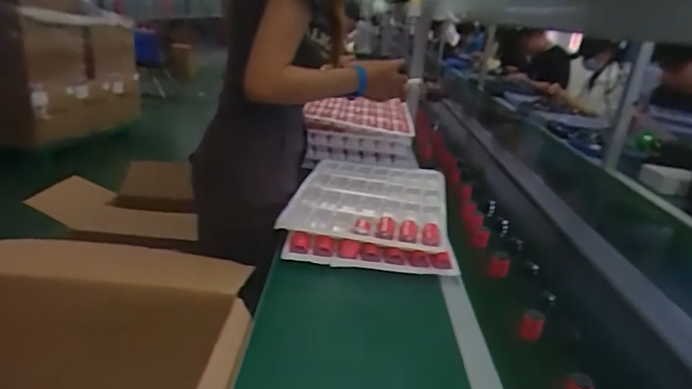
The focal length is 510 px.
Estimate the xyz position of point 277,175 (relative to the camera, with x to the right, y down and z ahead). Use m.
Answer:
(-0.169, -0.047, 1.253)

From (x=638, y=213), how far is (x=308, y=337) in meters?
1.19

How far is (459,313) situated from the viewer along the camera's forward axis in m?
0.87

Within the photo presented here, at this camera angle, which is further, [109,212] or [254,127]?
[109,212]

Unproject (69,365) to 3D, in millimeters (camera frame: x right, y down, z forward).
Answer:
(-427, 263, 779)

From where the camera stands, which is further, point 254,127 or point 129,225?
point 129,225

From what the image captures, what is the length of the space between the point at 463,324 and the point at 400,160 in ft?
2.00

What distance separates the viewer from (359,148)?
1.38 metres

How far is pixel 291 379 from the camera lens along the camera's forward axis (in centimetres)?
98.5

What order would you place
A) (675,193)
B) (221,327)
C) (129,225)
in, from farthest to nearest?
1. (129,225)
2. (675,193)
3. (221,327)

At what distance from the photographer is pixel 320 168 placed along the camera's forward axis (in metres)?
1.26

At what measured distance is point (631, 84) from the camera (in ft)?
5.54

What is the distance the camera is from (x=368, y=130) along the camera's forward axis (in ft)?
4.38

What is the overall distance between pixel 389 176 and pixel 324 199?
0.21 meters

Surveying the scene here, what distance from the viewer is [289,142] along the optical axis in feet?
3.79

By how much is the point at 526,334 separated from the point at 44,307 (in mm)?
742

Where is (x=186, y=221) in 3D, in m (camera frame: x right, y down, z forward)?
(-0.542, 0.090, 1.719)

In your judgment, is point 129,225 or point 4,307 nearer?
point 4,307

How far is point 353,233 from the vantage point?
0.94 m

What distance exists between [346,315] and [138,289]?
36.6 centimetres

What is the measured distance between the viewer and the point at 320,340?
95.7 cm

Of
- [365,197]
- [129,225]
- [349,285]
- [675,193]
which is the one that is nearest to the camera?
[349,285]

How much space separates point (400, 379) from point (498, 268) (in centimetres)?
27.8
